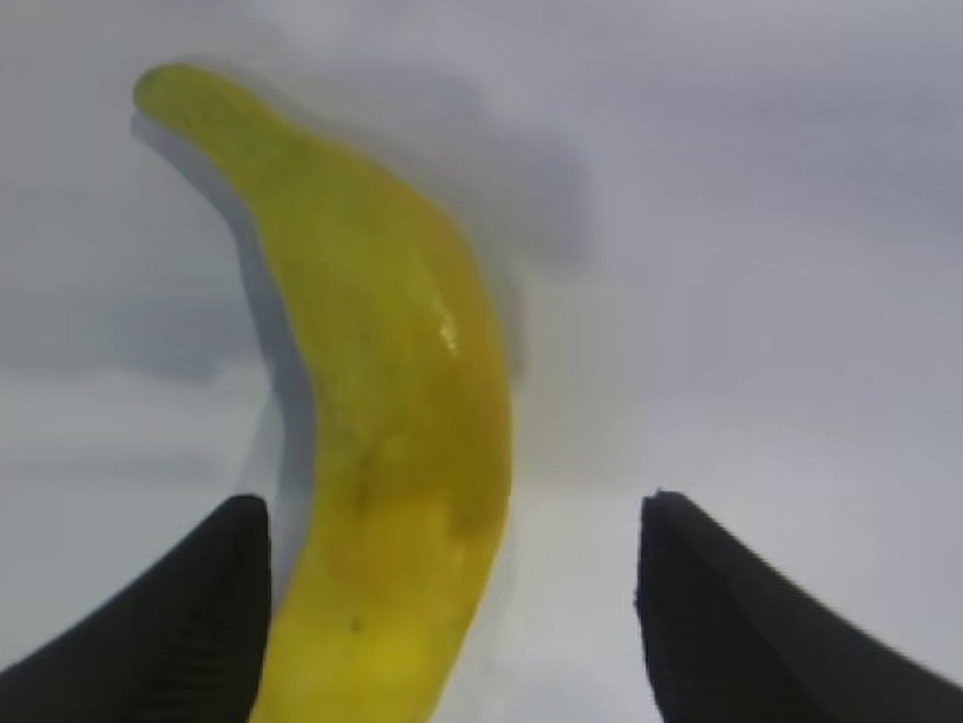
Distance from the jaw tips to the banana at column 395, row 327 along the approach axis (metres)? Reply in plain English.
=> The approach depth from the fingertips to the banana at column 395, row 327 is about 0.024 m.
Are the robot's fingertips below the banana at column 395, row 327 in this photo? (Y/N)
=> Y.
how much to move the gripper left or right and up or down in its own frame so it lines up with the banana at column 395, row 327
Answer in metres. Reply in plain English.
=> In the gripper's frame, pointing the fingers straight at the banana at column 395, row 327 calls for a shift of 0.009 m left and 0.027 m up.
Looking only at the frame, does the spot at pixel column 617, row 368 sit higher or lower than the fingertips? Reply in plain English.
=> The spot at pixel column 617, row 368 is higher in the frame.
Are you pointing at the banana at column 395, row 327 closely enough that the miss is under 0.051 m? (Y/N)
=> Y
